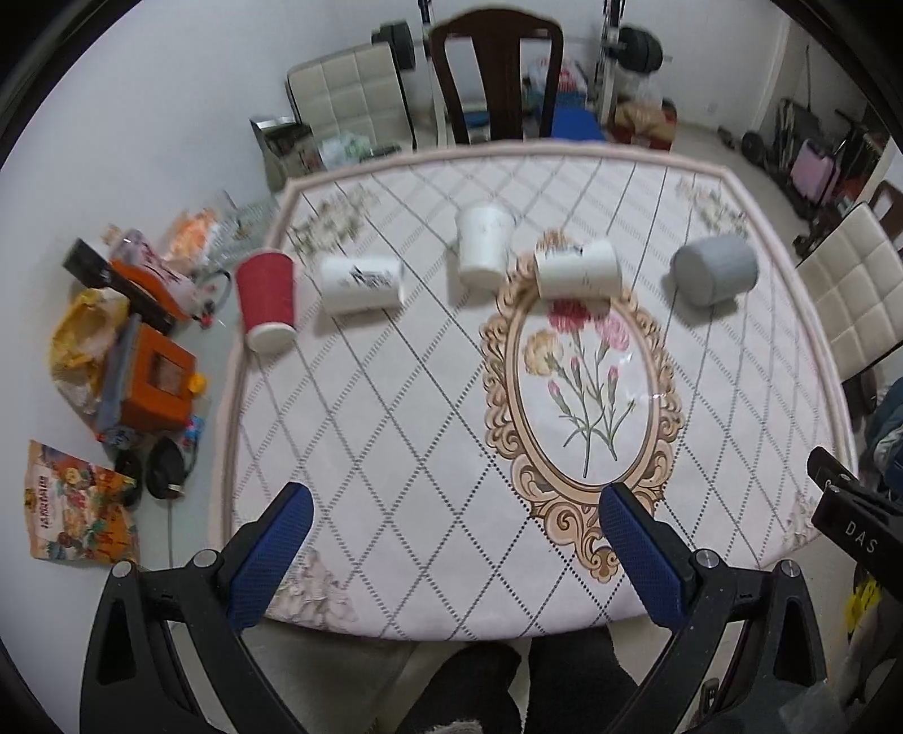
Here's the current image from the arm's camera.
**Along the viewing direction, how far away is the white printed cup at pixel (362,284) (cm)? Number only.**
36

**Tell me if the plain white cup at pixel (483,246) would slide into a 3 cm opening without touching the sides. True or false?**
false

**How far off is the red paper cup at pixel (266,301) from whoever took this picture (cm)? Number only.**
36

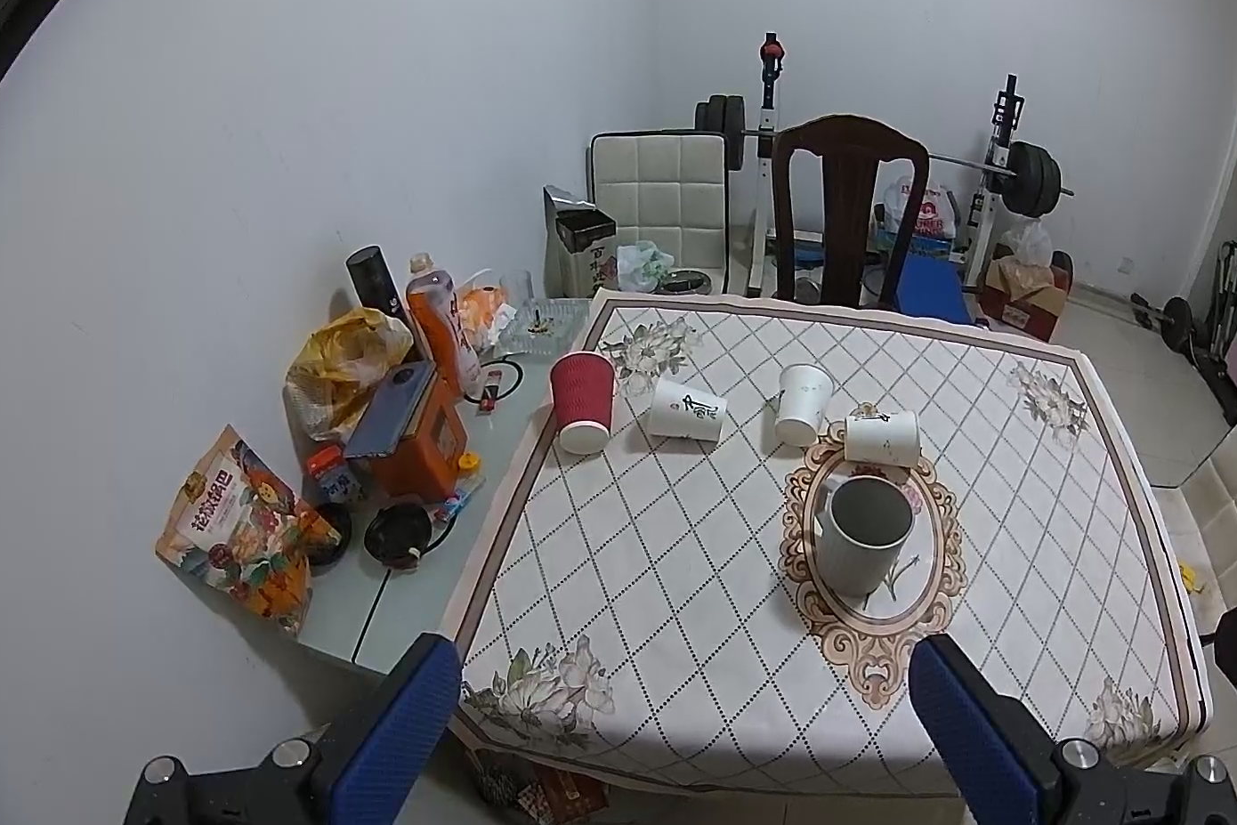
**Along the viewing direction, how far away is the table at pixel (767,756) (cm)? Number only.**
45

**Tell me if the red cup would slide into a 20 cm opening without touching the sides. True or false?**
true

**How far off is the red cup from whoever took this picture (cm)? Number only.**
66

